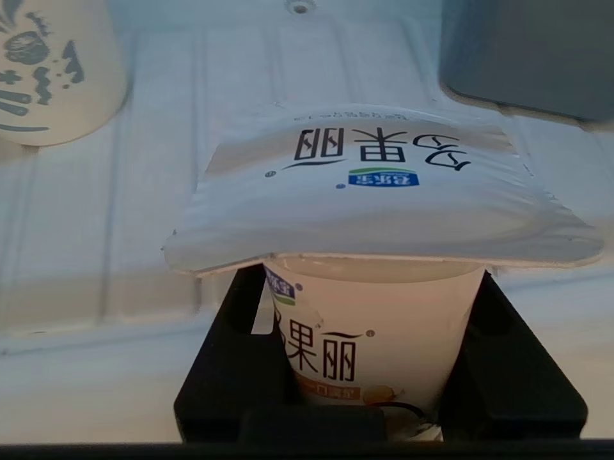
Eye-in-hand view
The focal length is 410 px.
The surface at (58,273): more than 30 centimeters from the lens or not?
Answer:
No.
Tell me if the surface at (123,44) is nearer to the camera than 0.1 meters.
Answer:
No.
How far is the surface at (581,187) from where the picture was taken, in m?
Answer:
Somewhere near 0.188 meters.
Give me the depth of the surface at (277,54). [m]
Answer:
Estimated at 0.225 meters.
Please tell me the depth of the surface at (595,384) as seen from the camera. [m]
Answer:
Its depth is about 0.152 meters.
